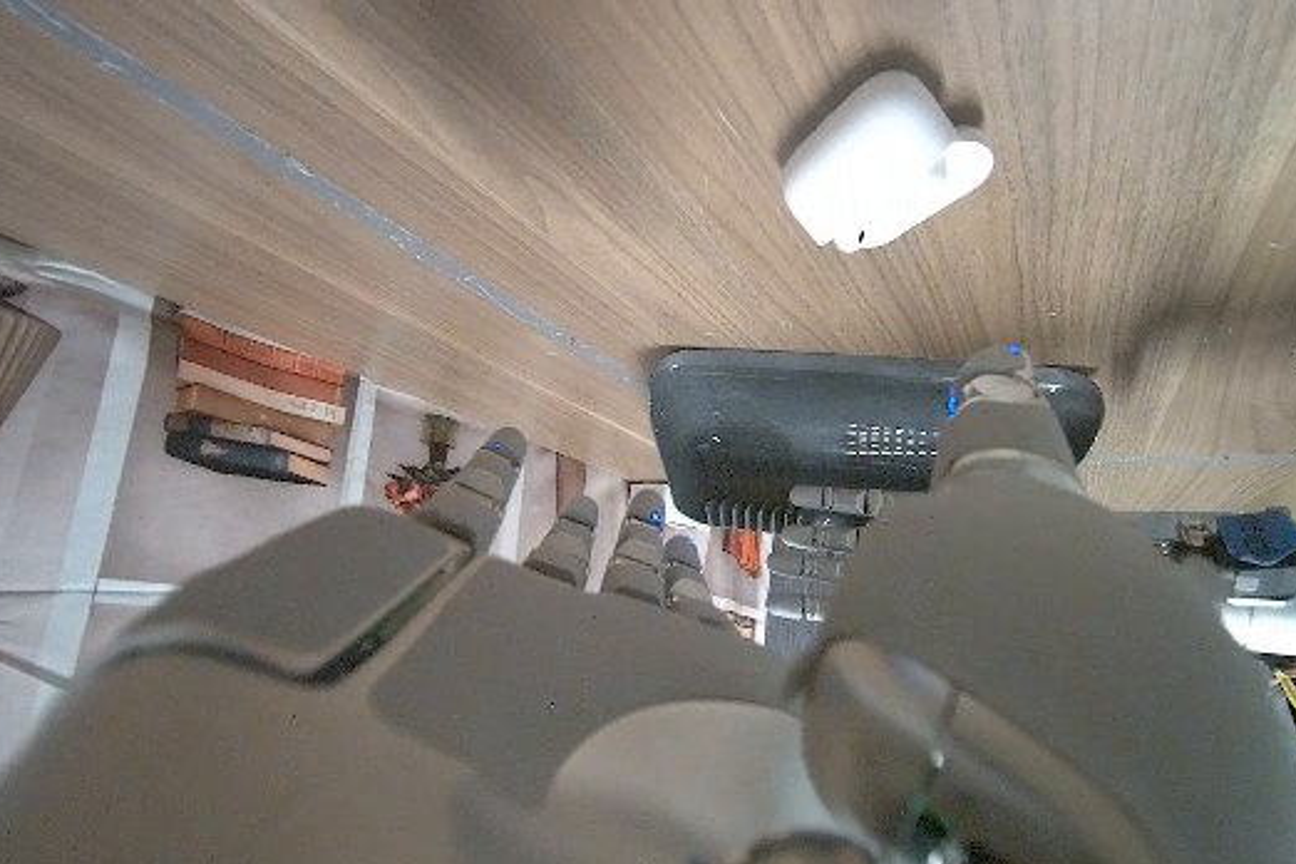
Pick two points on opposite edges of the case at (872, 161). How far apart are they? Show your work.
Actual size ≈ 5.3 cm
Opposite edges: (827, 116), (929, 217)
Size in the image = √((929 − 827)² + (217 − 116)²) = 144 px
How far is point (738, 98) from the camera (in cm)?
19.2
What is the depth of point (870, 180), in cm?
18.8
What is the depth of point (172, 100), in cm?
22.5
